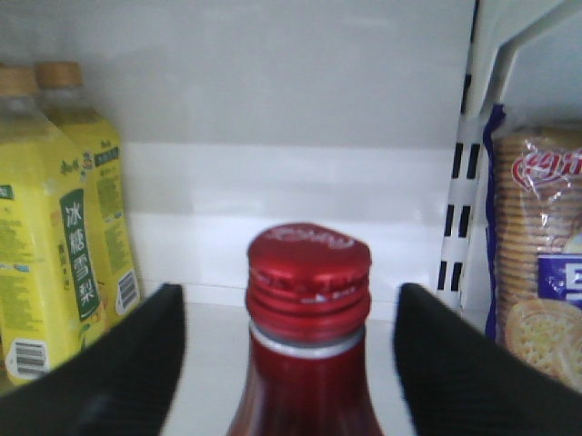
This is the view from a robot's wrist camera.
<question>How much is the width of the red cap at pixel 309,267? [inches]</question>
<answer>1.0 in</answer>
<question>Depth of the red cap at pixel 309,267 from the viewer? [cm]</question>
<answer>8.6 cm</answer>
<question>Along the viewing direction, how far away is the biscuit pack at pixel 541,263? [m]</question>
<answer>0.261 m</answer>
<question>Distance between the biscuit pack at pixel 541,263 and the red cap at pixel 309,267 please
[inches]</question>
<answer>8.9 in</answer>
